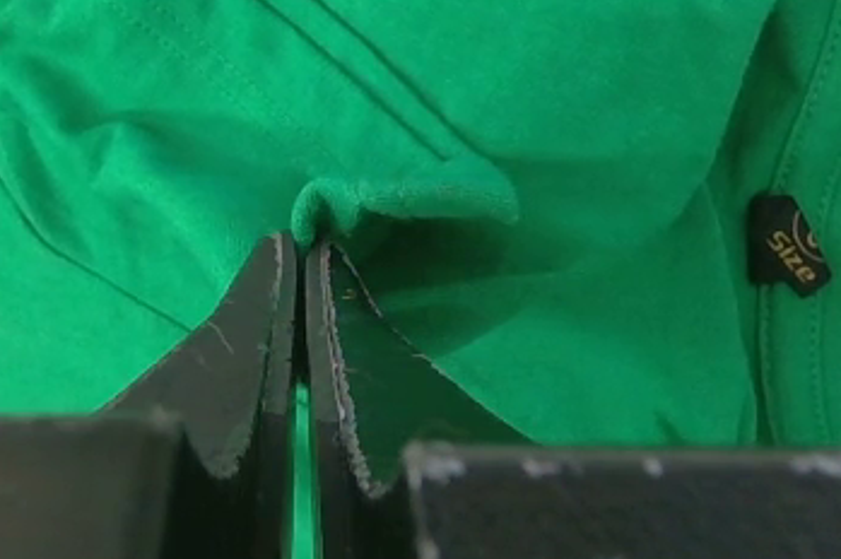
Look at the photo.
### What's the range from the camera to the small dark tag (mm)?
175

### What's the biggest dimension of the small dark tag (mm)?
17

